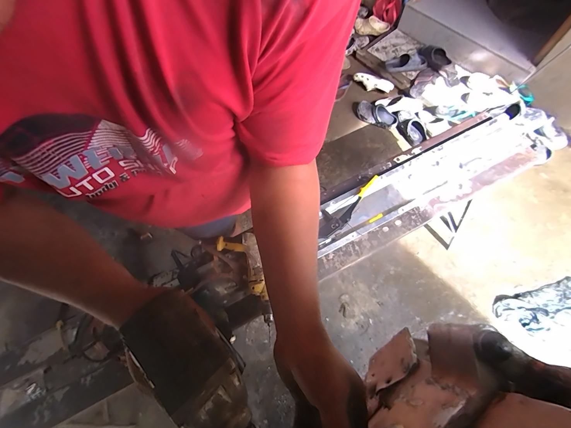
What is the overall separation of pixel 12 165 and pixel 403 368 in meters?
0.485

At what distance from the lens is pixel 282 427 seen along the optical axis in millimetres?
1113

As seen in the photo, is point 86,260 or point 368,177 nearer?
point 86,260

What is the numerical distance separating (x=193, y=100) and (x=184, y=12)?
5.4 centimetres

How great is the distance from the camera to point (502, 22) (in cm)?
172.8

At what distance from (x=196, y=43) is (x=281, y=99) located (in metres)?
0.084

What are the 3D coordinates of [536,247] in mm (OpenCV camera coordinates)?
(1389, 185, 1463)

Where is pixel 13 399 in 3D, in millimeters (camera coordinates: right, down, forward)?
(-1235, 845, 1201)

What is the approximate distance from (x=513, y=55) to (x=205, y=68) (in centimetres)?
211.3

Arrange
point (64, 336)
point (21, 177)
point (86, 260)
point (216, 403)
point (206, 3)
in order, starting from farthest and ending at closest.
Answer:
point (64, 336) > point (86, 260) > point (21, 177) > point (216, 403) > point (206, 3)

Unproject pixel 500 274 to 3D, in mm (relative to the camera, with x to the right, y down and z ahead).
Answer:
(1097, 307, 1347)

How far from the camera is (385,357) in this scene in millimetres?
396

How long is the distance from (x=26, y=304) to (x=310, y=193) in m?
1.711

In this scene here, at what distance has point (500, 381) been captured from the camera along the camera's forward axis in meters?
0.211

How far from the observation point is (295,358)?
11.56 inches

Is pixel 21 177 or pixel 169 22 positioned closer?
pixel 169 22

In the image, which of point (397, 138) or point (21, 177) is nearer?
point (21, 177)

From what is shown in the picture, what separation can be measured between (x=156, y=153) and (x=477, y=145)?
4.198 ft

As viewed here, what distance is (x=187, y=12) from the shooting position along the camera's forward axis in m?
0.151

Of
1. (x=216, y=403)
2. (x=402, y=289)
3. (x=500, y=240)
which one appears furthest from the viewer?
(x=500, y=240)

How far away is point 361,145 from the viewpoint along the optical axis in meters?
1.647

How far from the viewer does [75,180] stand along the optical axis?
0.257 meters

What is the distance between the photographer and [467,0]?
6.235 feet
